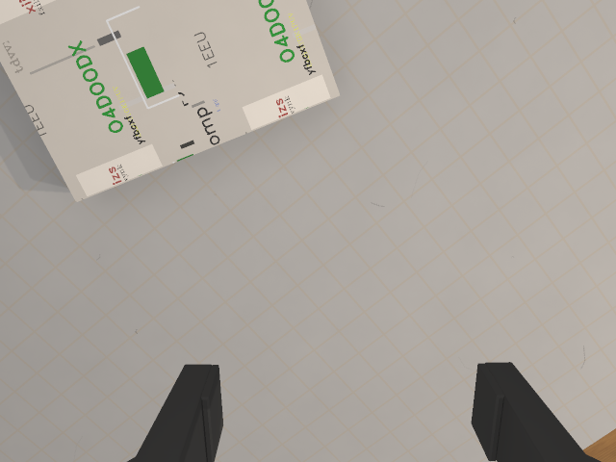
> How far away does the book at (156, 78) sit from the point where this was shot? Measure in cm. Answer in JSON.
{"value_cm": 33.2}
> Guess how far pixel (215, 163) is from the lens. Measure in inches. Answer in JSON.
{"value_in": 15.0}
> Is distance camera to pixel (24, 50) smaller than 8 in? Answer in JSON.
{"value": false}
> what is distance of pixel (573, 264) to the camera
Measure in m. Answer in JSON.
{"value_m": 0.416}
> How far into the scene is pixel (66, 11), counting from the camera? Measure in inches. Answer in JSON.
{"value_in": 12.5}
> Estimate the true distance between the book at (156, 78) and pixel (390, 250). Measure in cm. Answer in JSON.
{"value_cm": 22.5}
